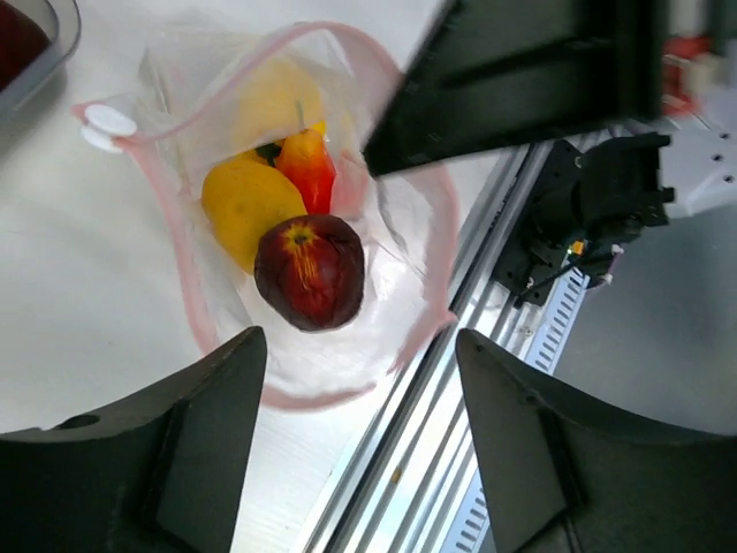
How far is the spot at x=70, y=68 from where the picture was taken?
Approximately 359 millimeters.

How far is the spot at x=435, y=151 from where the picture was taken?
Approximately 144 millimeters.

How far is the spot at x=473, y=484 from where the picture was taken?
Approximately 444 millimeters.

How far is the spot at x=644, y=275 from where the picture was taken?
Approximately 561 millimeters.

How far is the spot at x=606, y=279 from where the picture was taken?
Approximately 529 millimeters.

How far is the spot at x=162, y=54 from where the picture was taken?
Approximately 386 millimeters.

